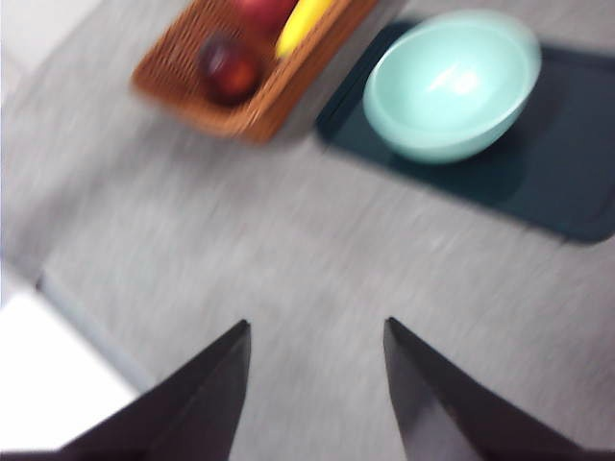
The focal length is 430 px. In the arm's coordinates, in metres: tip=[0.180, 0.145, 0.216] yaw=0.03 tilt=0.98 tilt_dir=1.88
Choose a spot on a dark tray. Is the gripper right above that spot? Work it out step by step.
Dark tray: pixel (548, 173)
Going straight down, the gripper lands at: (430, 427)
Offset right in the image: about 0.110 m
Offset up in the image: about 0.169 m
Image right, in the arm's axes = (cos(yaw), sin(yaw)) = (cos(0.03), sin(0.03)) = (1.000, 0.030)
Image up, in the arm's axes = (-sin(yaw), cos(yaw)) = (-0.030, 1.000)
Move = offset right * image right + offset up * image up = 0.110 * (1.000, 0.030) + 0.169 * (-0.030, 1.000) = (0.105, 0.172) m
Target = tip + move = (0.180, 0.145) + (0.105, 0.172) = (0.285, 0.317) m
Distance to move = sqrt(0.105^2 + 0.172^2) = 0.202 m
Lined up (within 0.02 m)? 0.202 >= 0.02, so no
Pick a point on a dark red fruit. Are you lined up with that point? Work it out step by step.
Dark red fruit: pixel (229, 67)
Going straight down, the gripper lands at: (430, 427)
Offset right in the image: about -0.144 m
Offset up in the image: about 0.327 m
Image right, in the arm's axes = (cos(yaw), sin(yaw)) = (cos(0.03), sin(0.03)) = (1.000, 0.030)
Image up, in the arm's axes = (-sin(yaw), cos(yaw)) = (-0.030, 1.000)
Move = offset right * image right + offset up * image up = -0.144 * (1.000, 0.030) + 0.327 * (-0.030, 1.000) = (-0.154, 0.323) m
Target = tip + move = (0.180, 0.145) + (-0.154, 0.323) = (0.026, 0.468) m
Distance to move = sqrt((-0.154)^2 + 0.323^2) = 0.358 m
Lined up (within 0.02 m)? 0.358 >= 0.02, so no
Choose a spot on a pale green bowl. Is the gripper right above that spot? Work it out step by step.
Pale green bowl: pixel (454, 82)
Going straight down, the gripper lands at: (430, 427)
Offset right in the image: about 0.060 m
Offset up in the image: about 0.272 m
Image right, in the arm's axes = (cos(yaw), sin(yaw)) = (cos(0.03), sin(0.03)) = (1.000, 0.030)
Image up, in the arm's axes = (-sin(yaw), cos(yaw)) = (-0.030, 1.000)
Move = offset right * image right + offset up * image up = 0.060 * (1.000, 0.030) + 0.272 * (-0.030, 1.000) = (0.052, 0.274) m
Target = tip + move = (0.180, 0.145) + (0.052, 0.274) = (0.232, 0.419) m
Distance to move = sqrt(0.052^2 + 0.274^2) = 0.279 m
Lined up (within 0.02 m)? 0.279 >= 0.02, so no
